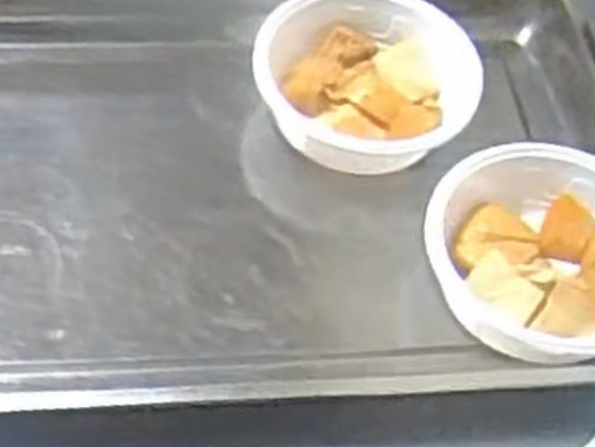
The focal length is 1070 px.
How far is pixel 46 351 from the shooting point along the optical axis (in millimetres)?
697

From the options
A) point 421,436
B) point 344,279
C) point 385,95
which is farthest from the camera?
point 385,95

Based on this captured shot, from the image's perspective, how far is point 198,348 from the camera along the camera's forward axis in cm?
71.7

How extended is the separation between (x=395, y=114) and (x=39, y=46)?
295 millimetres

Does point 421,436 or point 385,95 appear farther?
point 385,95

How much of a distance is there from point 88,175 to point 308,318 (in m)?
0.199

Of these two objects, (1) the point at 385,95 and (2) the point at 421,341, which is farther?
(1) the point at 385,95

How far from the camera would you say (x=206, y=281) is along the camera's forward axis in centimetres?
74.9

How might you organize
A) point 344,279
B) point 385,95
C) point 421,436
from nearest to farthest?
point 421,436 → point 344,279 → point 385,95

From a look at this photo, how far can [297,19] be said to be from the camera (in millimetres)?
882

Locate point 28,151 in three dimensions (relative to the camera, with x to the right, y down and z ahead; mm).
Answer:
(-205, -55, 800)

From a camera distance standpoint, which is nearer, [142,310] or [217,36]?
[142,310]

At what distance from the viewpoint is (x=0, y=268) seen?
0.733 meters

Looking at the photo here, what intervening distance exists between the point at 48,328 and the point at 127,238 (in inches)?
3.66

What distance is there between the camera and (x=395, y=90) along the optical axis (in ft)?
2.823

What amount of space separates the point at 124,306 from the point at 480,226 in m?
0.262

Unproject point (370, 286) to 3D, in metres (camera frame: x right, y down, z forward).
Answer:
(0.052, 0.046, 0.774)

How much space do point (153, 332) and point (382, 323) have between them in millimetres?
161

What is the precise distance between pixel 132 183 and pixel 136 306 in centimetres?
10.6

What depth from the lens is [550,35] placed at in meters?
0.938

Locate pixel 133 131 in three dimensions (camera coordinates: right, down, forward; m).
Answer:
(-0.127, -0.072, 0.825)

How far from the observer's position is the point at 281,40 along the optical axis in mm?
893

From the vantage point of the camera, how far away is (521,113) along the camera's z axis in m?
0.958
